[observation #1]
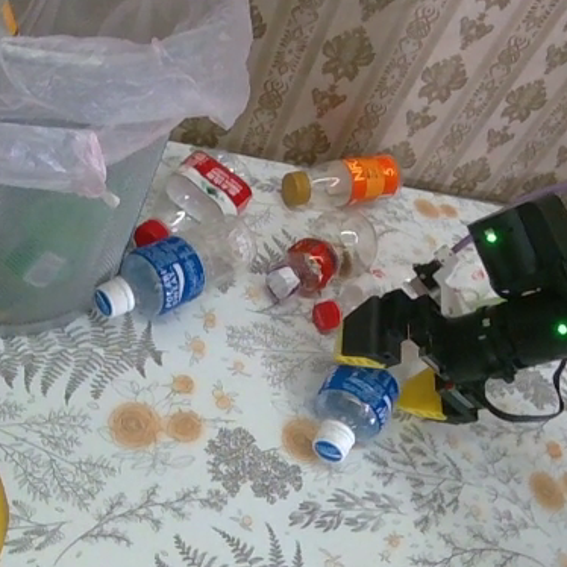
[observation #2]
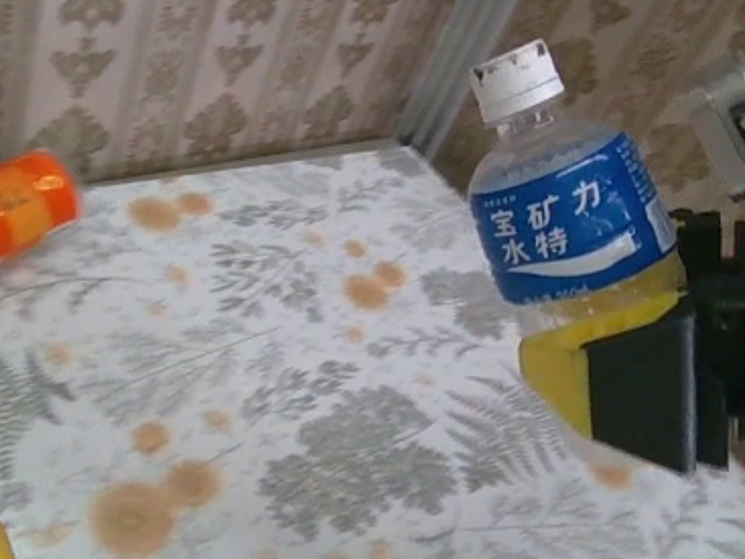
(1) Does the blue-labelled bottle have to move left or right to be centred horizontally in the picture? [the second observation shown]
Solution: left
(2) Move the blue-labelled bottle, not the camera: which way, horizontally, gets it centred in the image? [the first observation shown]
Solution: right
